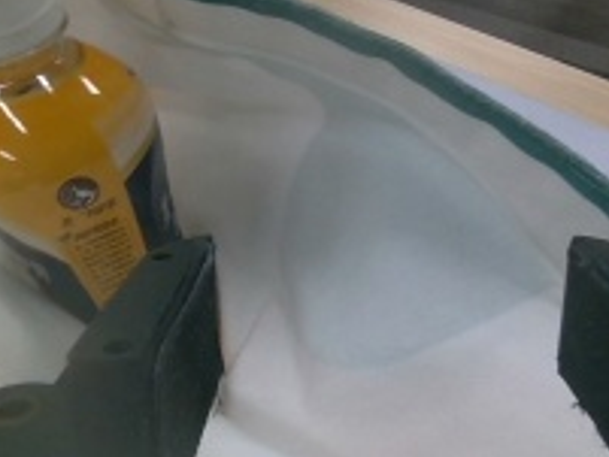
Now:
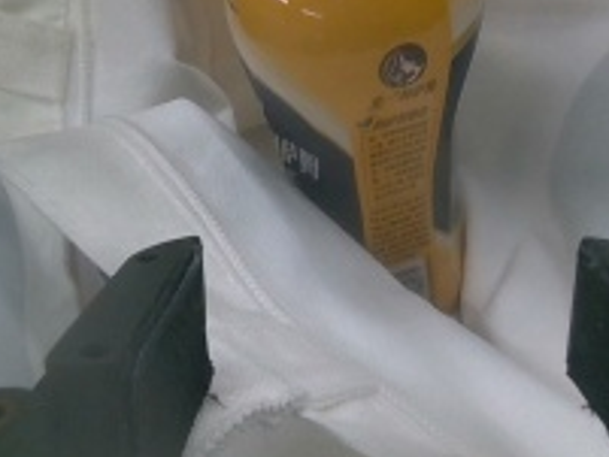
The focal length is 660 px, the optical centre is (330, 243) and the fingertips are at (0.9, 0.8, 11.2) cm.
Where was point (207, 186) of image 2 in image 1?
out of view
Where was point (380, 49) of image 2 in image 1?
[55, 184]
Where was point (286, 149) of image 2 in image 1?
[24, 262]
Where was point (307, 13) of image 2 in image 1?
[7, 158]
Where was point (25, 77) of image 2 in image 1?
out of view
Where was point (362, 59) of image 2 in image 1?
[46, 191]
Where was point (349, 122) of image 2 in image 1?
[52, 238]
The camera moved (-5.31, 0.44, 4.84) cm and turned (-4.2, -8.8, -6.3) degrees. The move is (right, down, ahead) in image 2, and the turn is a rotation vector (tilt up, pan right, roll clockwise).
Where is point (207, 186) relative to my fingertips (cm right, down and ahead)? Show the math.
Match in image 1: out of view, so can't triangulate
Estimated depth ≈ 16.4 cm
Right of the camera = (x − centre x) × depth / focal length = (207 − 330) × 16.4 / 660 = -3.1 cm
Down from the camera = (y − centre y) × depth / focal length = (186 − 243) × 16.4 / 660 = -1.4 cm
Offset = (right, down, depth) − fingertips = (-3.1, -1.4, 16.4) − (0.9, 0.8, 11.2) = (-4.0, -2.2, 5.2) cm
Between the fingers? no
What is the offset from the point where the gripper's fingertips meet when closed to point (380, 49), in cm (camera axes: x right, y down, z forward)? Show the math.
Match in image 1: (55, 184)
Lens distortion: small
Corrected for the turn = (55, 184) rotated by (4.2, 8.8, 6.3) degrees = (176, 116)
Parallax in x = 176 − 380 = -204 px
Pixels from centre = 176 − 330 = -154 px
Depth = (focal length × move right − pixels from centre × move ahead) / parallax = (660 × (-5.31) − (-154) × 4.84) / (-204) = (-3504.6 − (-745.36)) / (-204) = -2759.24 / (-204) = 13.5 cm
Right of the camera = (x − centre x) × depth / focal length = (380 − 330) × 13.5 / 660 = 1.0 cm
Down from the camera = (y − centre y) × depth / focal length = (49 − 243) × 13.5 / 660 = -4.0 cm
Offset = (right, down, depth) − fingertips = (1.0, -4.0, 13.5) − (0.9, 0.8, 11.2) = (0.1, -4.8, 2.3) cm
Between the fingers? no
